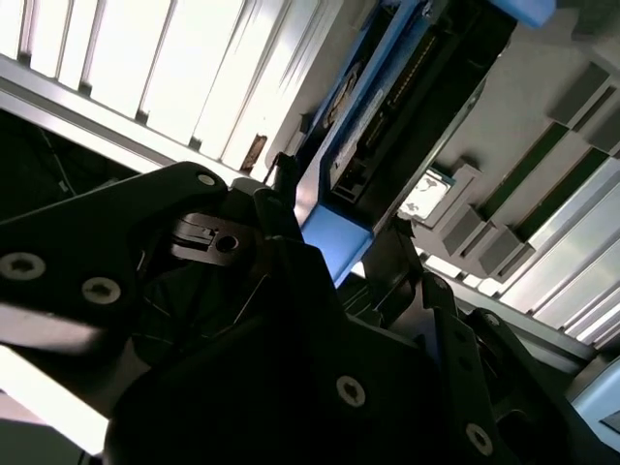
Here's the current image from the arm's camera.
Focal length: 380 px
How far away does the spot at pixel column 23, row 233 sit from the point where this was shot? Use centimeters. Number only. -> 6.5
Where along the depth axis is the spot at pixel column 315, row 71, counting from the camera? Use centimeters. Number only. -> 24.2
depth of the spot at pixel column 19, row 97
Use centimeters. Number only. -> 26.1
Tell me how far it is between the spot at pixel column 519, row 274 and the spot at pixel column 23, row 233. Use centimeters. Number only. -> 34.5
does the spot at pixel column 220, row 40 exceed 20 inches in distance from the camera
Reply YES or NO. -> NO.
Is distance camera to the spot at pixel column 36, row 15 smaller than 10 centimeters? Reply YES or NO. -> NO.
